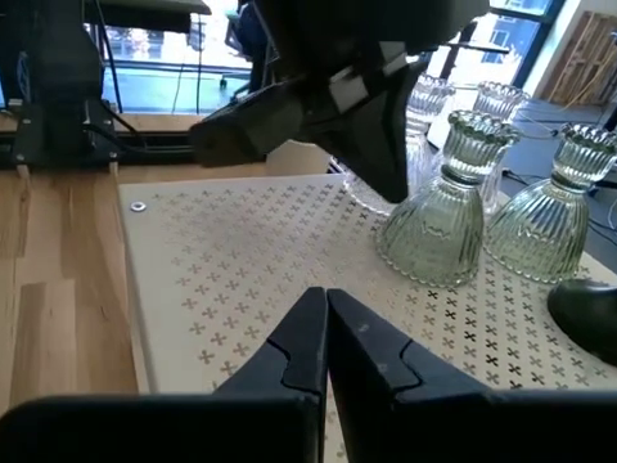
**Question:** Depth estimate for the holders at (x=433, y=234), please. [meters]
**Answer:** 0.253 m, roughly.

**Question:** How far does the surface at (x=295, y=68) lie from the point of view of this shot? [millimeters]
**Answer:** About 204 mm from the camera.

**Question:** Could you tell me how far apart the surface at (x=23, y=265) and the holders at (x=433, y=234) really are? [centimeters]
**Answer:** My estimate is 38.3 cm.

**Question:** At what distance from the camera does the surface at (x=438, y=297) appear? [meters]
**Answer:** Approximately 0.247 m.

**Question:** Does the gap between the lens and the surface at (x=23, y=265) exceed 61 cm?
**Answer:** no

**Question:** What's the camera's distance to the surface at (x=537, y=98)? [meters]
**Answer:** I'd estimate 5.063 m.

